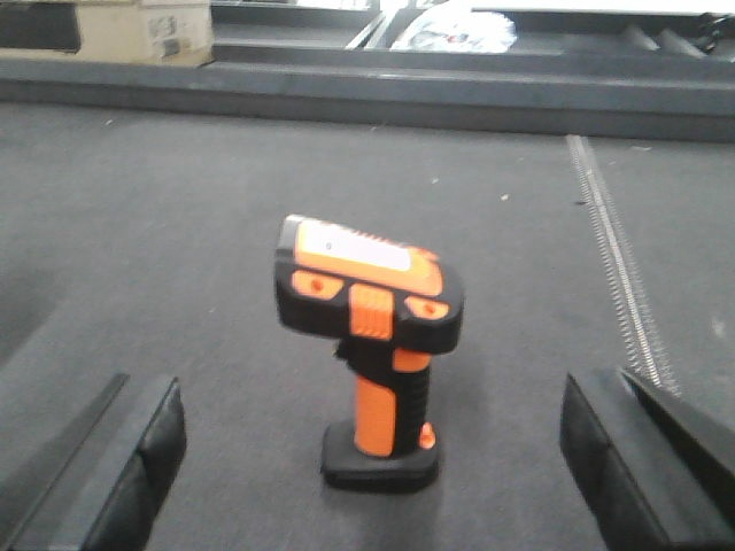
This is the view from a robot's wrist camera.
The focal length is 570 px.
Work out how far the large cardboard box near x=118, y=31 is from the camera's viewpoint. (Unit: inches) 37.1 inches
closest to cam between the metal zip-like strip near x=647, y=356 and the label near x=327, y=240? the label
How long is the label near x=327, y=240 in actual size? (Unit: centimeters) 5.8 centimeters
